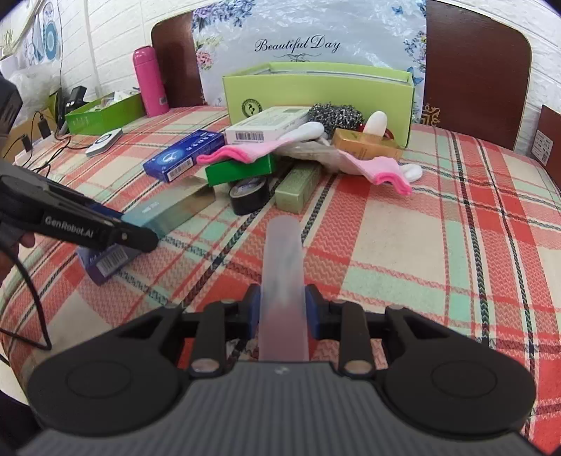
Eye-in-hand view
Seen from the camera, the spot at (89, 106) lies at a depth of 24 inches.
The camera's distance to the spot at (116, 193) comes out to 11 inches.
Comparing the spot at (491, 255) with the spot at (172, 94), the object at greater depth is the spot at (172, 94).
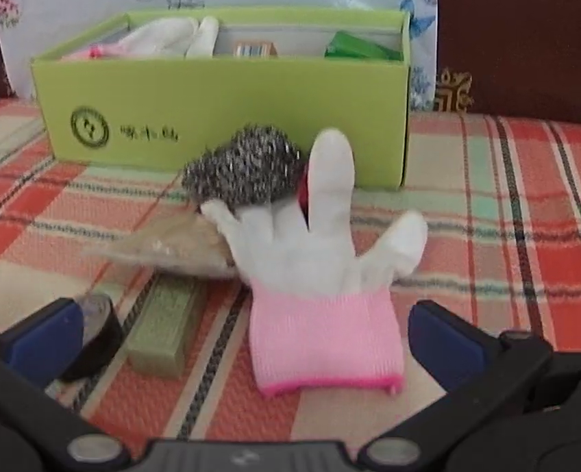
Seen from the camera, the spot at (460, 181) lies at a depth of 13 inches.
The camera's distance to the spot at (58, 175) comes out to 14 inches.
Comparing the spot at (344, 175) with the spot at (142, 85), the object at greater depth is the spot at (142, 85).
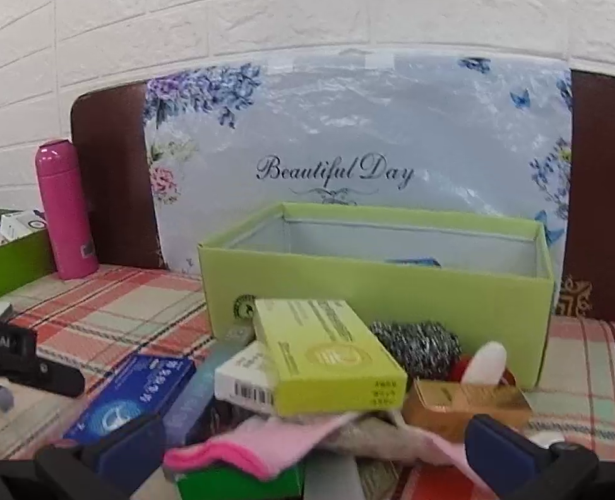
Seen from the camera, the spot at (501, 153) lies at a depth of 16 inches.
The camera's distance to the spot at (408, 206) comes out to 18 inches.
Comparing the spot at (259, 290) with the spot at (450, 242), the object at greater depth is the spot at (450, 242).
